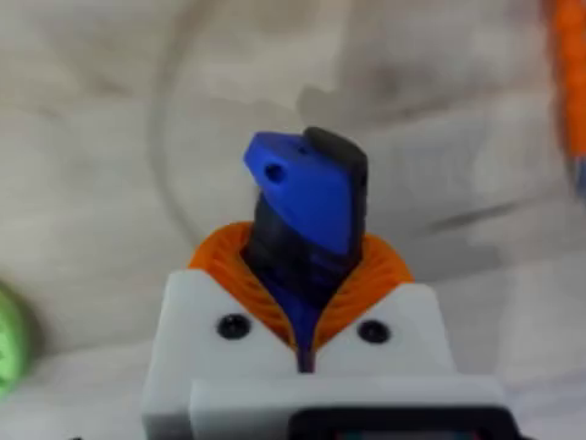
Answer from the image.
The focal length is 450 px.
> distance from camera to the spot at pixel [216, 347]? No need to be exact.
around 11 cm
> Give me the depth of the spot at pixel [365, 368]. No need to be exact.
around 10 cm
> Depth check: is the spot at pixel [114, 399] in front of the spot at pixel [184, 27] from the camera's point of view? Answer yes or no.
no
> Guess how far the spot at pixel [354, 55] is from the lens. No need to be exact.
around 22 cm
> distance the spot at pixel [184, 27] and the spot at pixel [365, 368]
No need to be exact.
around 18 cm
> Say whether the spot at pixel [387, 196] is located less than 14 cm from the camera that shot this. Answer yes or no.
no
> How far into the scene is the spot at pixel [20, 179], counting from the camera? No need to be exact.
around 25 cm
> Q: distance between the spot at pixel [354, 55] and the spot at pixel [20, 179]? No need to be exact.
around 19 cm
